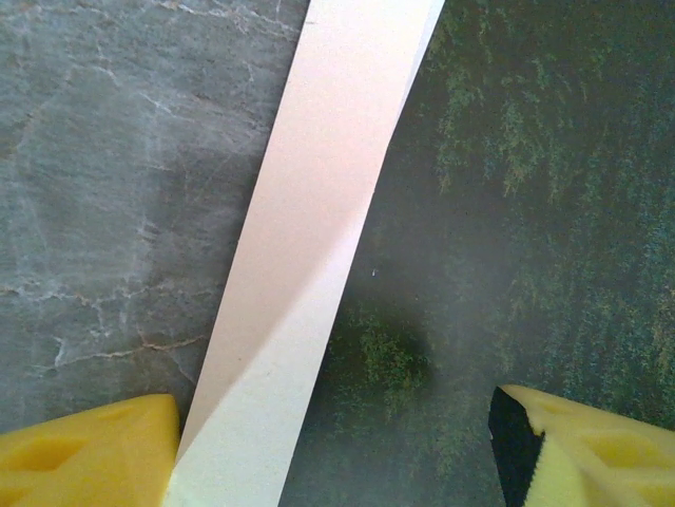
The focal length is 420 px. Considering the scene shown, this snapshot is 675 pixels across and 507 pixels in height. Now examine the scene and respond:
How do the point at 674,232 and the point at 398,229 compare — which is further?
the point at 674,232

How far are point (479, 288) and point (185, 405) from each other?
3.03 inches

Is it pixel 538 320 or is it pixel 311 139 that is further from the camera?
pixel 538 320

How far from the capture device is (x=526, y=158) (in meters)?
0.11

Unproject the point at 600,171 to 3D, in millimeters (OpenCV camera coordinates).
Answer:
(74, -23, 114)

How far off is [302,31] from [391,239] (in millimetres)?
50

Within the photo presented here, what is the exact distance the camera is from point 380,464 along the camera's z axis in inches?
4.18

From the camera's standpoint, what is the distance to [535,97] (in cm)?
10.5

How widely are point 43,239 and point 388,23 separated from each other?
8.5cm

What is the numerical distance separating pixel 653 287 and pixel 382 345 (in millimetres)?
89

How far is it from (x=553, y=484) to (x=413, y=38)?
0.09 m

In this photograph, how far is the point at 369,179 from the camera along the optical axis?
93mm

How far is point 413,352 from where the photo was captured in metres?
0.10

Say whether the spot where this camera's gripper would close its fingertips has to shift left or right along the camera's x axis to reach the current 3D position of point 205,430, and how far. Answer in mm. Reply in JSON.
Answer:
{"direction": "left", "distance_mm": 28}

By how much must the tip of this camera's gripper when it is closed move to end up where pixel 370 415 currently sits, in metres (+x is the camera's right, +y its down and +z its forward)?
(0.008, 0.006, 0.010)

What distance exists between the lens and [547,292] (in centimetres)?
11.4

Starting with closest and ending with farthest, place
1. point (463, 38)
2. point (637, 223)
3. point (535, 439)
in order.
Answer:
point (535, 439) < point (463, 38) < point (637, 223)

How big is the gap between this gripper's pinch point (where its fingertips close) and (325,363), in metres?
0.01

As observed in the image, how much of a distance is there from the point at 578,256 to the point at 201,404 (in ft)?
0.34

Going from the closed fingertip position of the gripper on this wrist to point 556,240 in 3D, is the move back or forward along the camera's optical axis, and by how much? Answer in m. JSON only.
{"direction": "forward", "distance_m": 0.019}

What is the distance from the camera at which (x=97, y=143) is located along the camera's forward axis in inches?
3.21

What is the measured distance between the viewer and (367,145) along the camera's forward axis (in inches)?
3.62

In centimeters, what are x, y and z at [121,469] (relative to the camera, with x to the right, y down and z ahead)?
(-3.5, 3.6, 6.9)

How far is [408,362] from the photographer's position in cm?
10.5

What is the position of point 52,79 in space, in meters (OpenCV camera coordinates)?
(-0.053, -0.033, 0.078)

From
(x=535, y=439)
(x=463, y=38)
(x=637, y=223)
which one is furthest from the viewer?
(x=637, y=223)

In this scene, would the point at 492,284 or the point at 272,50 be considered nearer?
the point at 272,50
